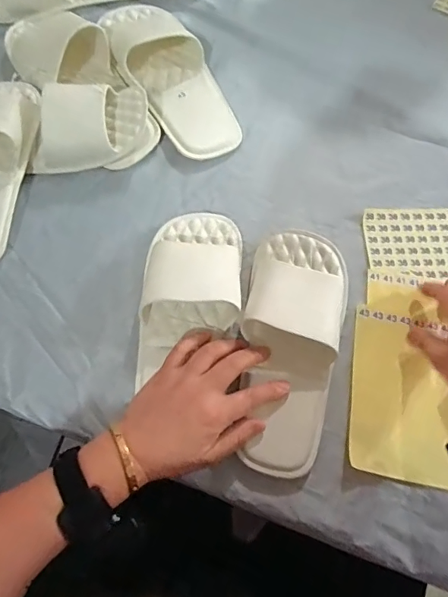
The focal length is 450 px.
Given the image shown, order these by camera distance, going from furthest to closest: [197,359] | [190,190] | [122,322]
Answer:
[190,190] → [122,322] → [197,359]

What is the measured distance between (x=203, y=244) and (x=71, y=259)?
0.475 ft

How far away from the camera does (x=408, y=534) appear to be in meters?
0.428

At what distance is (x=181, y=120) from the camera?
1.768ft

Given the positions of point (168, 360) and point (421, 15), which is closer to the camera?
point (168, 360)

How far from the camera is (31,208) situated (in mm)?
506

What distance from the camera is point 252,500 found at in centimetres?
43.3

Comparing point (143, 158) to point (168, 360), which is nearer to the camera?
point (168, 360)

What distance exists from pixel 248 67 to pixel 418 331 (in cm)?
38.6

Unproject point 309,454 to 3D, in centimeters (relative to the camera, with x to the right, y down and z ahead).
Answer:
(7.6, 13.8, 43.0)

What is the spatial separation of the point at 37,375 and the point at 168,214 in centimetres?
21.9

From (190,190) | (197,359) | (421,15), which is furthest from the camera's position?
(421,15)

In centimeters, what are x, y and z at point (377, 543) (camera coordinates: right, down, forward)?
(13.4, 21.2, 42.8)

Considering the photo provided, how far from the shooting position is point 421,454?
0.438m

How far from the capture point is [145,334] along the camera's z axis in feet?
1.510

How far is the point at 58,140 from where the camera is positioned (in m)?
0.485

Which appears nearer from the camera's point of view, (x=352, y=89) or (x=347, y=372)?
(x=347, y=372)

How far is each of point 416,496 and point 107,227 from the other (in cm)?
40.1

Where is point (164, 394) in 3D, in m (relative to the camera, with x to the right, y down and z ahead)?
(-0.054, 0.083, 0.413)

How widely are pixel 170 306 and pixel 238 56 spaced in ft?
1.168

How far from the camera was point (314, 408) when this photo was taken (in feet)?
1.456

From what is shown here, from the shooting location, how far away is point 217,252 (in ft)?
1.599

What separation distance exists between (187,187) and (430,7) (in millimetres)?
441
